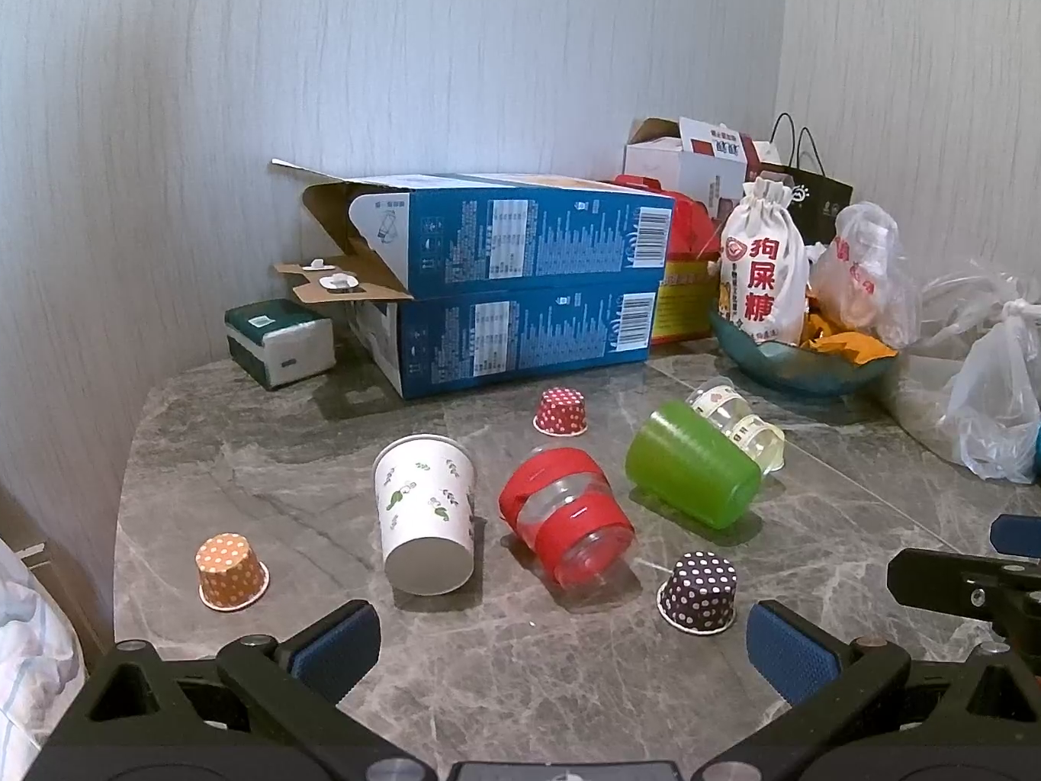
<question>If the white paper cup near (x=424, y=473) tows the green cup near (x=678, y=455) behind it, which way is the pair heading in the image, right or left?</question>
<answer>left</answer>
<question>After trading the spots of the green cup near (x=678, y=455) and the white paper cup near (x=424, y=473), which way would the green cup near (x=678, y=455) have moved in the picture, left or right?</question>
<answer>left</answer>
